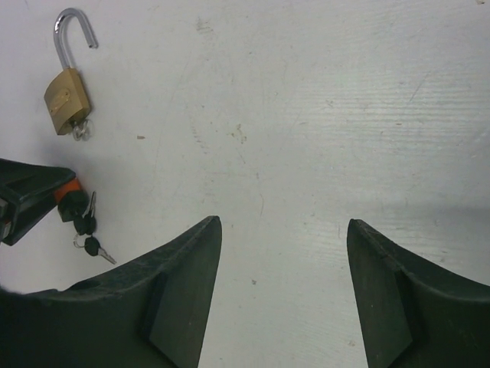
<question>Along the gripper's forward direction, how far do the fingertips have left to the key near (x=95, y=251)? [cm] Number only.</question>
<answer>11.3</answer>
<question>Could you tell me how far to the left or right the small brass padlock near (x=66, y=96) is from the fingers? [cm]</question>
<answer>left 24.5</answer>
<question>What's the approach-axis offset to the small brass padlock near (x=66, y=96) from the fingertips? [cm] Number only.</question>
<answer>22.7</answer>
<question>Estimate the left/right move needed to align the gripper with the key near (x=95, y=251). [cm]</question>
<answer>left 23.3</answer>
